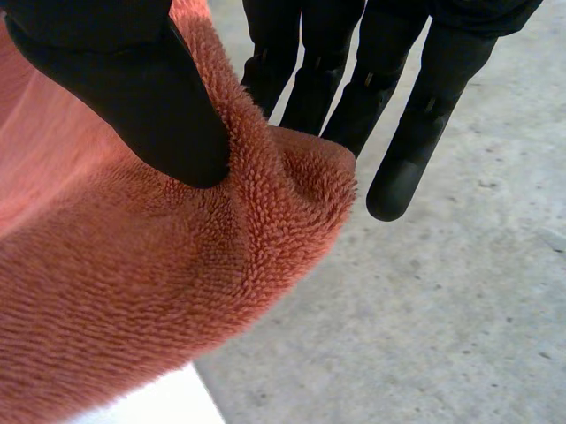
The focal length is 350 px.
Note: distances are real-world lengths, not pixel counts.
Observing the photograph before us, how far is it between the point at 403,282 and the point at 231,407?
354mm

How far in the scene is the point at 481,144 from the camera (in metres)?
0.568

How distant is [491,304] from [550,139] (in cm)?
27.7

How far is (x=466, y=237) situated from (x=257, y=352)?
1.269 feet

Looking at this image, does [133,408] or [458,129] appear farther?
[458,129]

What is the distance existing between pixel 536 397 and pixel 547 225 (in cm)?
23.9

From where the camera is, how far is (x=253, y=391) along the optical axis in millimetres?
576

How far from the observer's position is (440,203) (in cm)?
56.2

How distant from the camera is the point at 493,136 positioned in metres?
0.566

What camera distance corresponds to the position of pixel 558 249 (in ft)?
1.631

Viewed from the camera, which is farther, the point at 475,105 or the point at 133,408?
the point at 475,105

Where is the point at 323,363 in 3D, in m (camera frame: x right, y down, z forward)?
(0.069, 0.247, 0.554)

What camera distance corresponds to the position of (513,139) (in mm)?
556

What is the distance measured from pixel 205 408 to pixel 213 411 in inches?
0.83

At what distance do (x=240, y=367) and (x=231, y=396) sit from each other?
0.159 feet

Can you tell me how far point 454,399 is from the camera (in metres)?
0.490

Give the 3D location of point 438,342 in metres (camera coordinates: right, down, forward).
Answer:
(0.235, 0.198, 0.514)

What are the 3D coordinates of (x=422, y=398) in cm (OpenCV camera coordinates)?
(20.7, 27.6, 50.2)

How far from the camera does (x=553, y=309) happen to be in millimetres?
481

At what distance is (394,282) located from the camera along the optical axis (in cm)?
55.3
